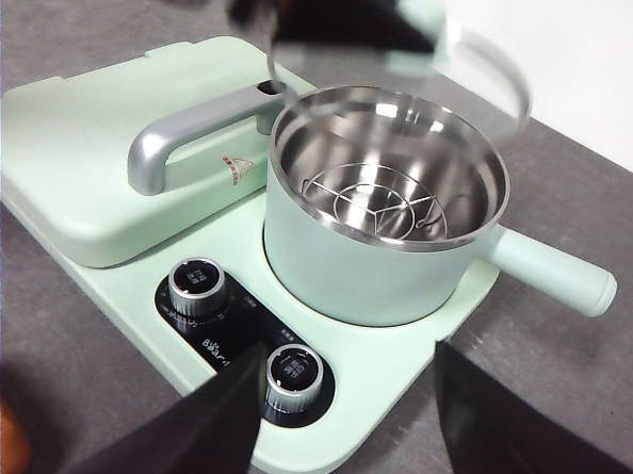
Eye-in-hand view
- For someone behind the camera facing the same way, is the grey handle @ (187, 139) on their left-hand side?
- yes
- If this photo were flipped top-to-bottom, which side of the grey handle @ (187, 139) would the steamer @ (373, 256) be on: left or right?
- right
